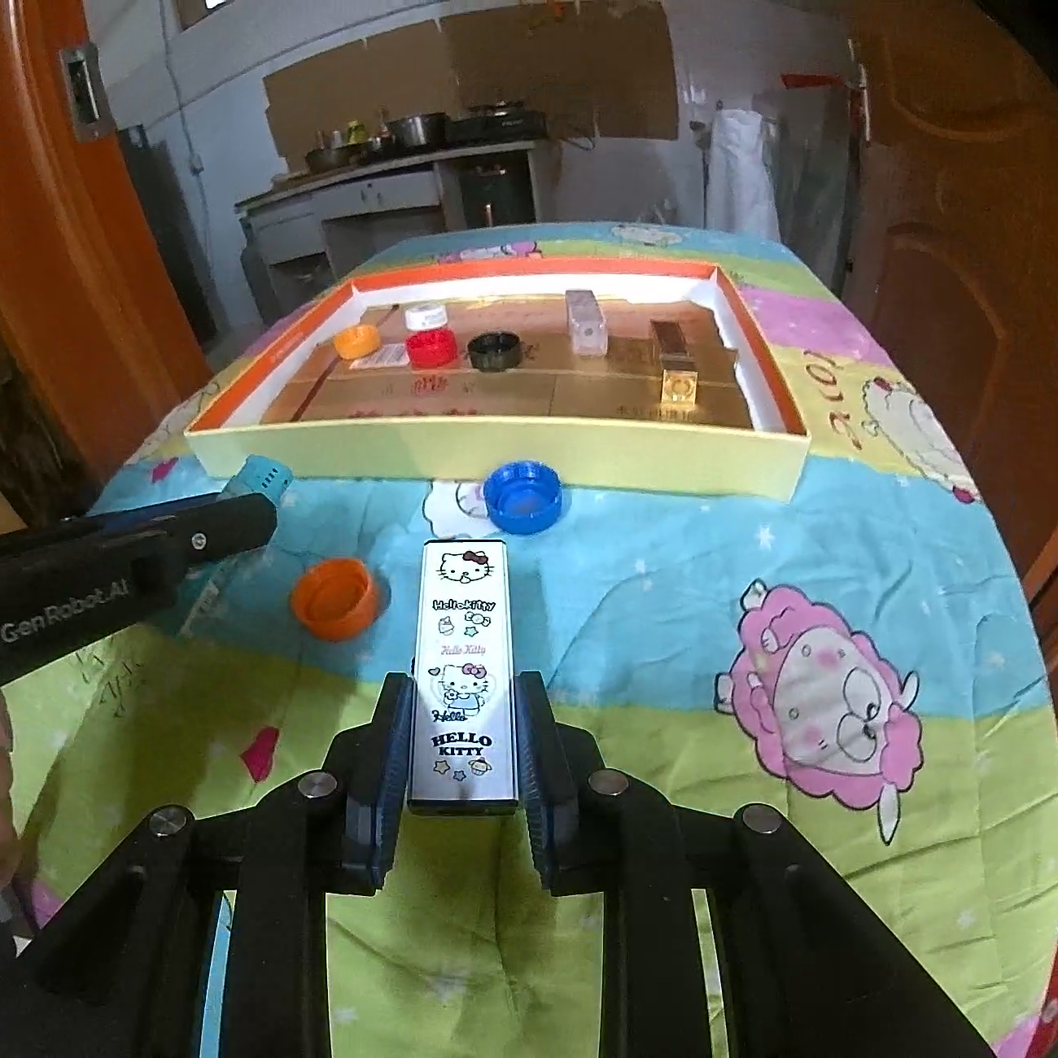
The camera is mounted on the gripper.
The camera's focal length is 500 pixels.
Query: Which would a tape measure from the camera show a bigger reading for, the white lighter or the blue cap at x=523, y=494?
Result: the blue cap
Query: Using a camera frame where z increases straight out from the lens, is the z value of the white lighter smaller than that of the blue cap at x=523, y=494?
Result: yes
